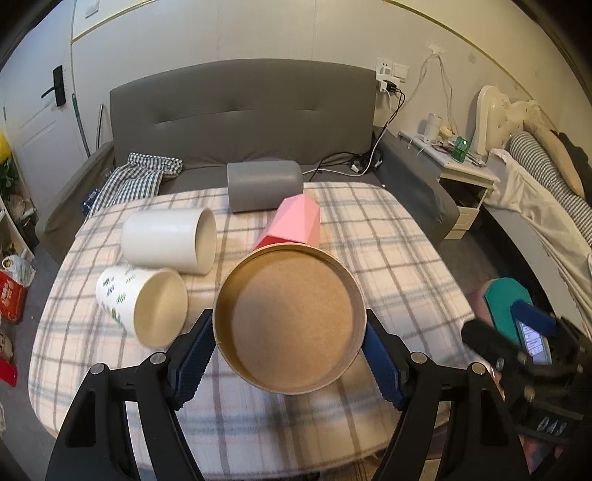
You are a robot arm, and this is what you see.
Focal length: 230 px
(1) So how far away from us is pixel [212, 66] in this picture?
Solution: Roughly 60.5 cm.
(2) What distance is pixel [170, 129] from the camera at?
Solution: Roughly 73.1 cm.
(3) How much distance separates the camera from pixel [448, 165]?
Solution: Roughly 69.1 cm.
